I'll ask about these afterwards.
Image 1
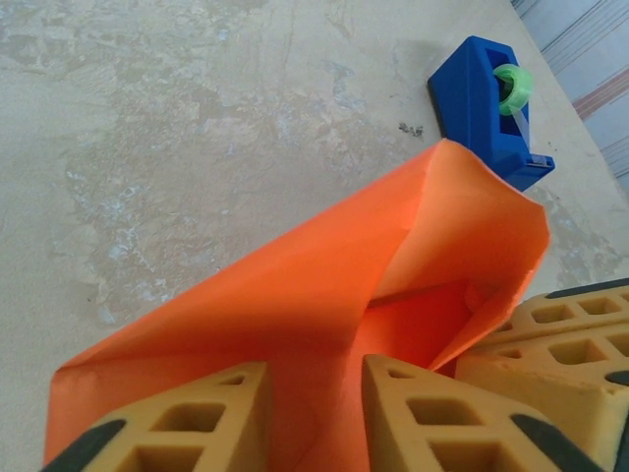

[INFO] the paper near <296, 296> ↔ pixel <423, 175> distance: 1.4 inches
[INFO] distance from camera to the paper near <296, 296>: 3.3 inches
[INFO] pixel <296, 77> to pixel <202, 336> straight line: 12.1 inches
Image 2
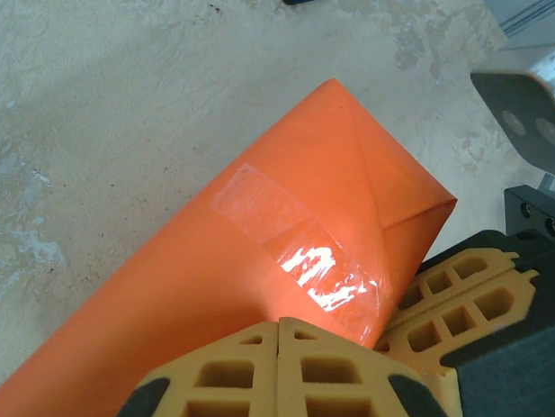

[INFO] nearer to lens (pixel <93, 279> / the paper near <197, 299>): the paper near <197, 299>
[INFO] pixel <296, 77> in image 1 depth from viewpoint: 13.7 inches
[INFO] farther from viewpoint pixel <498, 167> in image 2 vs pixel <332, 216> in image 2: pixel <498, 167> in image 2
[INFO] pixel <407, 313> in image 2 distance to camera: 4.9 inches
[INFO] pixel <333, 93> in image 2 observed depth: 4.6 inches
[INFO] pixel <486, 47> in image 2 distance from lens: 17.6 inches
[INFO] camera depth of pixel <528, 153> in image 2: 4.6 inches
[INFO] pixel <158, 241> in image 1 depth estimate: 9.7 inches
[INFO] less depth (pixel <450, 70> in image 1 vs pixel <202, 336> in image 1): pixel <202, 336> in image 1
